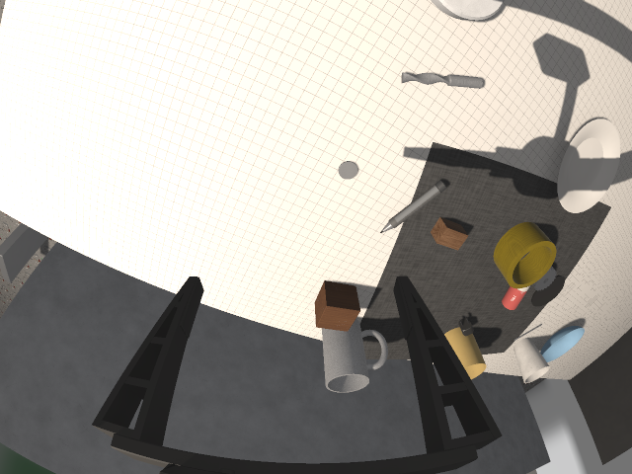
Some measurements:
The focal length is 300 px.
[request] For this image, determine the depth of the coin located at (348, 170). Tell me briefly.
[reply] Depth: 32.3 cm.
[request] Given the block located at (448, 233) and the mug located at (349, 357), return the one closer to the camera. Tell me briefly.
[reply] Looks like the block.
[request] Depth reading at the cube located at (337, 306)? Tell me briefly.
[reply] About 38.9 cm from the camera.
